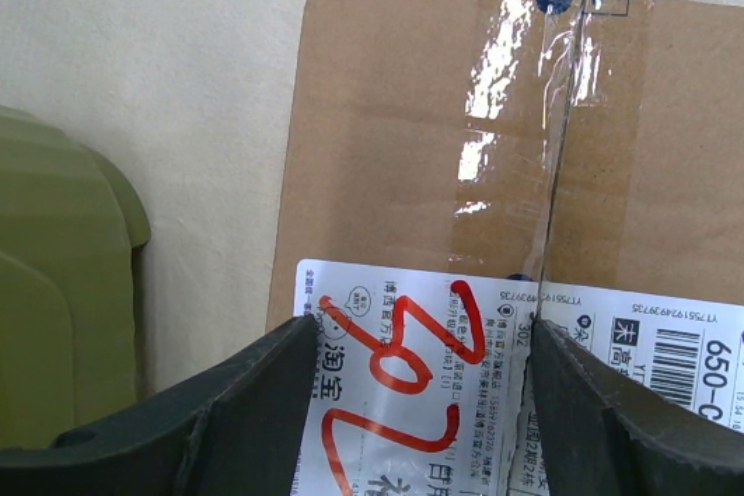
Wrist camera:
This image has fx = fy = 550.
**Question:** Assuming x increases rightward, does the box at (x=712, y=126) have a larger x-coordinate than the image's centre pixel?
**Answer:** yes

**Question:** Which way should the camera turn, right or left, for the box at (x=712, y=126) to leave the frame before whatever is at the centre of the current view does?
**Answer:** left

